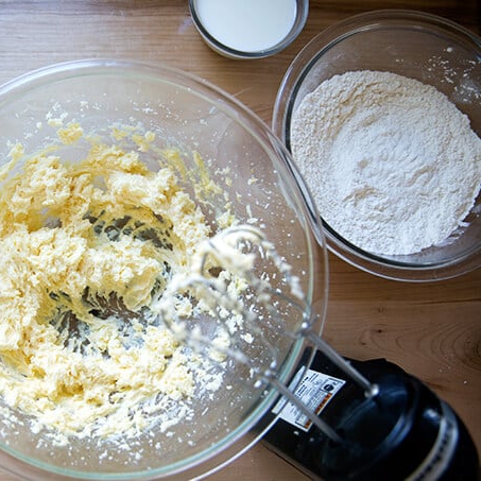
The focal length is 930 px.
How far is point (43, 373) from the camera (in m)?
0.645
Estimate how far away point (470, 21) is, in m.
0.678
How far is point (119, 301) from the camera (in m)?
0.676
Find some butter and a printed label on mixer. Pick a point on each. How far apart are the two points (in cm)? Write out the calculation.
Butter: at (82, 288), depth ≈ 65.2 cm
Printed label on mixer: at (309, 396), depth ≈ 61.0 cm
Offset across the image ≈ 16.5 cm
Depth offset = 65.2 − 61.0 = 4.2 cm
Total distance = √(offset across the image² + depth offset²) = √(16.5² + 4.2²) = 17.0 cm
